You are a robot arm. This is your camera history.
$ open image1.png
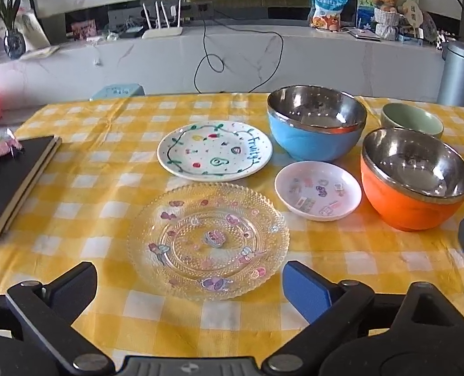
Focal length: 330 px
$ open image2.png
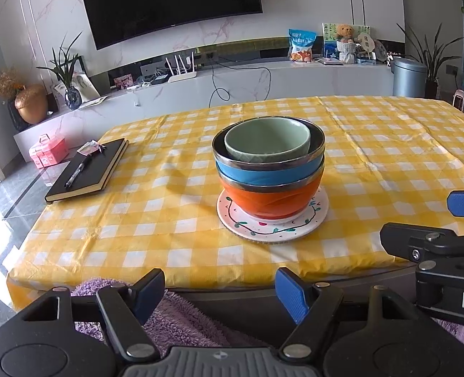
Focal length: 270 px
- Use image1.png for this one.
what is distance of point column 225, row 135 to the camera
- roughly 46.5cm
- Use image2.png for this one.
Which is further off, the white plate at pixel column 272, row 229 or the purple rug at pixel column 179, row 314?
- the white plate
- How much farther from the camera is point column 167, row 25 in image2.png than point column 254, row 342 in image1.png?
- 133.6cm
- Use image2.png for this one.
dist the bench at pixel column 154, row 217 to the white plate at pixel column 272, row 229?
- roughly 18.0cm
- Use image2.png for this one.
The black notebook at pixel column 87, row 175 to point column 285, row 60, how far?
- roughly 170.4cm
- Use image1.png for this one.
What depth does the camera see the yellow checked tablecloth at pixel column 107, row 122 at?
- roughly 52.4cm
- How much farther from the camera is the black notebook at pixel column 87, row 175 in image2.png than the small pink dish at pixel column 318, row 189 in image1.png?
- 12.0cm
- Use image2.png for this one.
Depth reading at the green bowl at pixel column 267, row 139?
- roughly 33.0cm
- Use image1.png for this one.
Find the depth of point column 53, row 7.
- roughly 153.1cm
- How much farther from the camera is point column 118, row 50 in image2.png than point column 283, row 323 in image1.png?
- 147.9cm
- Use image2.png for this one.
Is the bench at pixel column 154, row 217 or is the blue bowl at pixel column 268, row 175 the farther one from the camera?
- the bench
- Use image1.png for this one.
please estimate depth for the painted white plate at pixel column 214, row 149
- roughly 43.6cm
